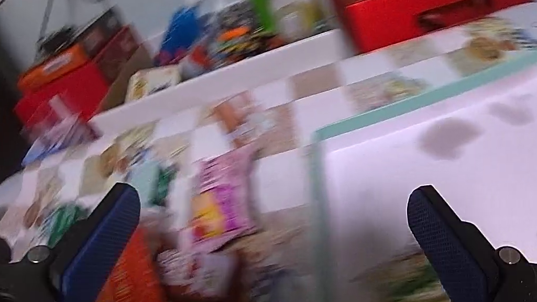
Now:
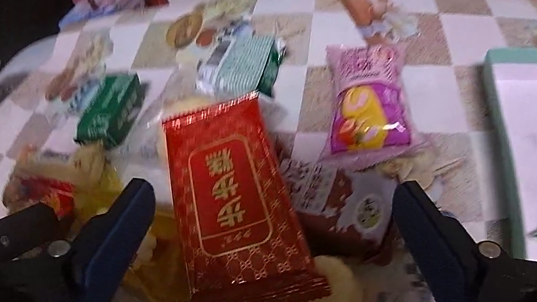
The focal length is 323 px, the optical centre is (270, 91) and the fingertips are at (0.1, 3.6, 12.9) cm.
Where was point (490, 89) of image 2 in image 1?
[319, 165]
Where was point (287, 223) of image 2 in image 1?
[150, 290]
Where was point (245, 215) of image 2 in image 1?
[130, 289]
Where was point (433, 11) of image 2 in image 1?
[288, 100]
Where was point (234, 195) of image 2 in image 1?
[125, 278]
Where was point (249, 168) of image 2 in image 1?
[132, 262]
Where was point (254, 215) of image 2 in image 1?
[134, 288]
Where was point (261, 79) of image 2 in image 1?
[152, 196]
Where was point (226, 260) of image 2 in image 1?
out of view
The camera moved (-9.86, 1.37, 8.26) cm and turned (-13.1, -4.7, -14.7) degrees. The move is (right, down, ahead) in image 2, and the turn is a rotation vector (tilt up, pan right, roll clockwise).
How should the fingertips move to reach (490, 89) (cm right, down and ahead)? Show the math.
Match in image 1: (319, 165)
Lens distortion: too large to triangulate
Estimated depth ≈ 18.4 cm
Right of the camera ≈ 15.1 cm
Down from the camera ≈ -0.2 cm
Offset = (right, down, depth) - fingertips = (15.1, -0.2, 18.4) - (0.1, 3.6, 12.9) = (15.0, -3.8, 5.5) cm
Would the fingertips close on that exact spot? no
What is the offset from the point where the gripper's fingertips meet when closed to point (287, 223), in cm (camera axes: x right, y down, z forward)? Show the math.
Match in image 1: (150, 290)
Lens distortion: too large to triangulate
Estimated depth ≈ 12.5 cm
Right of the camera ≈ 0.7 cm
Down from the camera ≈ 5.4 cm
Offset = (right, down, depth) - fingertips = (0.7, 5.4, 12.5) - (0.1, 3.6, 12.9) = (0.6, 1.8, -0.4) cm
Would the fingertips close on that exact spot? maybe
